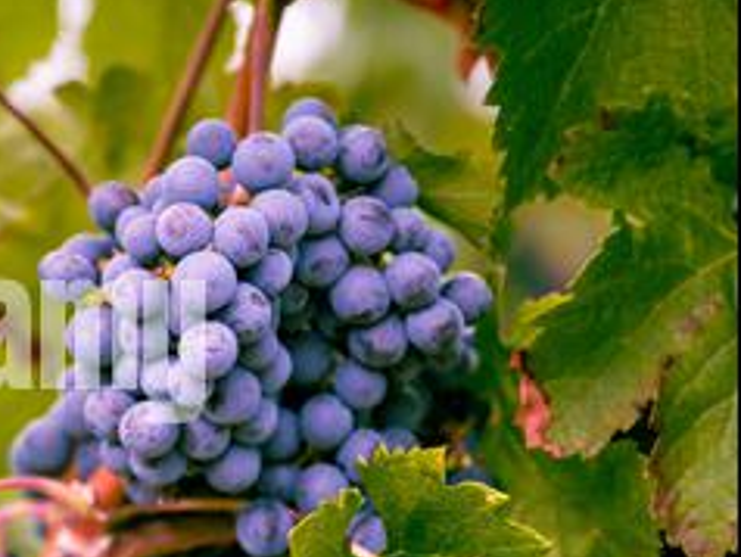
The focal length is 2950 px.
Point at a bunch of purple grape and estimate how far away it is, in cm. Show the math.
Pixel: (256, 325)
Edge pixels: (45, 474), (418, 188)
Apparent span = sqrt((418 - 45)^2 + (474 - 188)^2) = 470 px
Physical span ≈ 11.7 cm
Depth = focal length * physical span / apparent span = 2950 * 11.7 / 470 = 73.4 cm
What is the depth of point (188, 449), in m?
0.724
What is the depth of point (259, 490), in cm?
74.8
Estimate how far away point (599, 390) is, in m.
0.721
